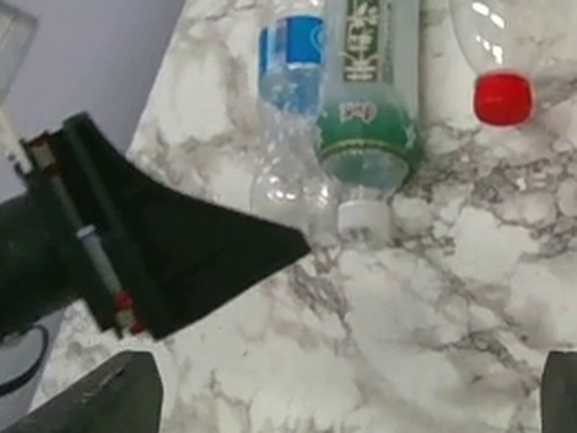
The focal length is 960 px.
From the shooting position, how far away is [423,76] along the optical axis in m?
0.627

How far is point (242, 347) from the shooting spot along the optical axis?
2.234 ft

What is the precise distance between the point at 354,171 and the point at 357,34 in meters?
0.087

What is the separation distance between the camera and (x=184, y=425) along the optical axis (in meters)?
0.700

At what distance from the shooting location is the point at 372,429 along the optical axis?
56.1 centimetres

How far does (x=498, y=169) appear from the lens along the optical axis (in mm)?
551

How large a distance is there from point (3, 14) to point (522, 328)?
295 millimetres

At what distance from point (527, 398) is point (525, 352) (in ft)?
0.083

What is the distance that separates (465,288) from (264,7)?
358 mm

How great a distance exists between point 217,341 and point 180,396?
52 millimetres

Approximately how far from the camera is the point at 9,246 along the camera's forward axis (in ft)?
1.341

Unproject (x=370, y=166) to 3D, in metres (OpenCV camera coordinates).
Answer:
(0.051, -0.030, 0.581)

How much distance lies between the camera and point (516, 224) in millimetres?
528

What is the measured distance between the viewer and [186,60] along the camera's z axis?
872 millimetres

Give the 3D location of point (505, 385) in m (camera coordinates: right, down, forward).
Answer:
(0.116, 0.090, 0.498)

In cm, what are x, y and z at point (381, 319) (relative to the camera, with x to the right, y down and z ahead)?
(5.8, 6.3, 58.5)

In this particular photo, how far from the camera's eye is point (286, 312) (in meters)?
0.656

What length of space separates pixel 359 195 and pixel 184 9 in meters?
0.366
